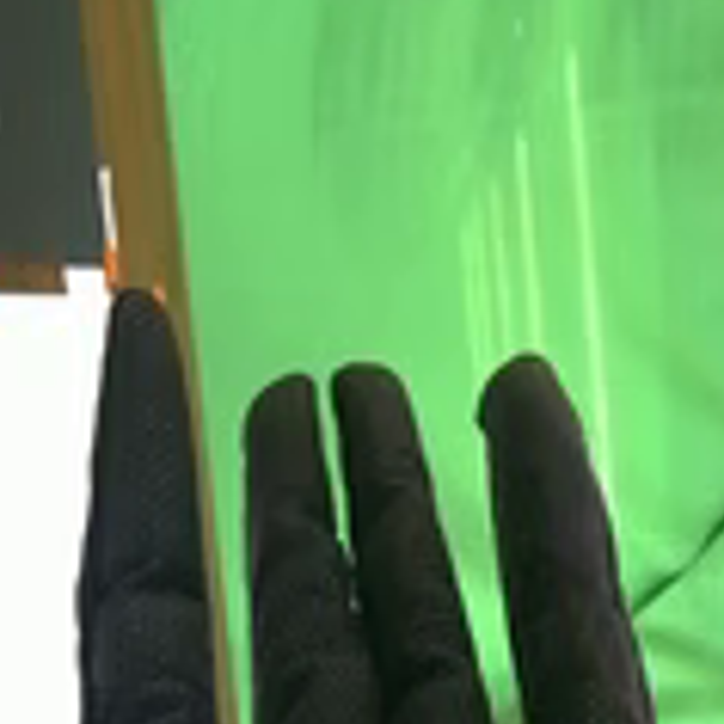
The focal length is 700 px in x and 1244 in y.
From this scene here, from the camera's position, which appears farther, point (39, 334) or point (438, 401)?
point (438, 401)

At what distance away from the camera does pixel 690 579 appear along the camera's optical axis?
4.377 feet

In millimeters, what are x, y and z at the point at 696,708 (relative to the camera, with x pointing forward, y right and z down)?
(1335, 680, 396)

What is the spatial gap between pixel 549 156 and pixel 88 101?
1080 millimetres

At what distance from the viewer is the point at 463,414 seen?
132.4 centimetres

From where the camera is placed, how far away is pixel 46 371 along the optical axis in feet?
1.012

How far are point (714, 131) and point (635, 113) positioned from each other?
0.165 m

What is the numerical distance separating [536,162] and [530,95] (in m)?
0.074

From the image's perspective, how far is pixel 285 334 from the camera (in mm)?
1353

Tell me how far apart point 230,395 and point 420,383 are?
36.9 cm

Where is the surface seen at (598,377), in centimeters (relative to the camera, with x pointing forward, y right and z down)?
(132.0, 46.2, 1.7)

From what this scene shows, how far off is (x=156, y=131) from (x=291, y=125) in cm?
88.4

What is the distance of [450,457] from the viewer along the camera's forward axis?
1326mm

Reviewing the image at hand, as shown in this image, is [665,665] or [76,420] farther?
[665,665]

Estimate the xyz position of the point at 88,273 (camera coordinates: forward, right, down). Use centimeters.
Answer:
(36.0, -13.5, -2.5)

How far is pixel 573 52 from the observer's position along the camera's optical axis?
4.359 feet

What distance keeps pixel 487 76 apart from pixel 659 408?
0.497m

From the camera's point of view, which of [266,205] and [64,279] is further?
[266,205]

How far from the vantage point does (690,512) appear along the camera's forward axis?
1.331 metres

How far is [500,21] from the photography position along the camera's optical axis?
1329mm

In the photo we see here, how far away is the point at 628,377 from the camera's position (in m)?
1.321
